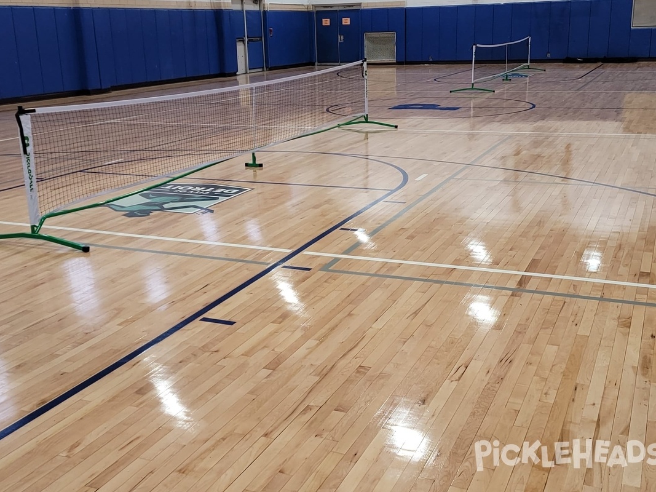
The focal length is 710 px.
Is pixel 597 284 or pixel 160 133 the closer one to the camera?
pixel 597 284

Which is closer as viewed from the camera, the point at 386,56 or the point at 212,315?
the point at 212,315

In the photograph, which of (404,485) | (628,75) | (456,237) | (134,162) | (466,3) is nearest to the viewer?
(404,485)

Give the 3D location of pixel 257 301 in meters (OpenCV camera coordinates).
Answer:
(-0.52, 0.40, 5.21)

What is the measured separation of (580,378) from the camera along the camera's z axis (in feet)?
13.1

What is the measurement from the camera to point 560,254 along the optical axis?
238 inches

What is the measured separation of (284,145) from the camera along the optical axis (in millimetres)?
12154

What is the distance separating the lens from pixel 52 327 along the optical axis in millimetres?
4826

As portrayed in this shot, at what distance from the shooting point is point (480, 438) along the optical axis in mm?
3422

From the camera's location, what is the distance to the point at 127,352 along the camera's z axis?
4.43 meters

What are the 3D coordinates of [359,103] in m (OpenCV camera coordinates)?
(0.79, -3.52, 17.47)

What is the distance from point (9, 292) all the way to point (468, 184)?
17.6ft

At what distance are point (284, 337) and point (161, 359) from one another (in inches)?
31.2

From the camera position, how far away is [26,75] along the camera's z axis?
19038mm

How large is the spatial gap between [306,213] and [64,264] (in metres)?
2.56

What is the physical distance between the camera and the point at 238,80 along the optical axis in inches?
1011

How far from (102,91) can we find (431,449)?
2020cm

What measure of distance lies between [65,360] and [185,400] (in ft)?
3.18

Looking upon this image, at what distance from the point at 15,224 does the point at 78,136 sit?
649cm

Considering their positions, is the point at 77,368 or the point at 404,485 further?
the point at 77,368

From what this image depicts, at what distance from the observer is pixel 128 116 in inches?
653

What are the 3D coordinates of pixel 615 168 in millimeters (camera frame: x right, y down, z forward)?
(3780, -1014, 9324)

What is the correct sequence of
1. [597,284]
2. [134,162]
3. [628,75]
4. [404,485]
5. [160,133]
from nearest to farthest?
1. [404,485]
2. [597,284]
3. [134,162]
4. [160,133]
5. [628,75]
